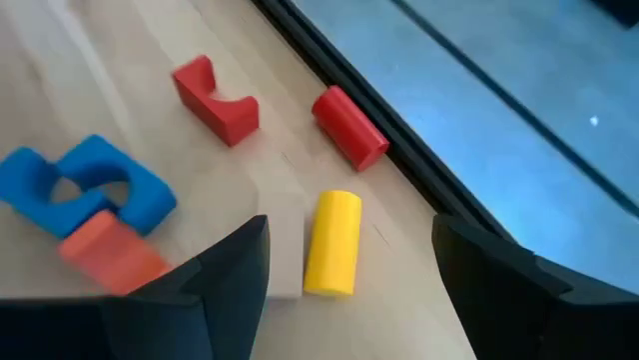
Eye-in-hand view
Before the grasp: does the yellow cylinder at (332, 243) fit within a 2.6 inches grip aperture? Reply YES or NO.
YES
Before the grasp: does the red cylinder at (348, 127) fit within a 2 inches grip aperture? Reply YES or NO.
YES
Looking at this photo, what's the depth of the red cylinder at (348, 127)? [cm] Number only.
23.5
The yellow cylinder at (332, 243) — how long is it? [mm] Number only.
63
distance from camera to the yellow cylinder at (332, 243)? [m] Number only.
0.192
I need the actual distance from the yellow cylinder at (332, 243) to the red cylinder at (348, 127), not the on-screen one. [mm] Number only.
88
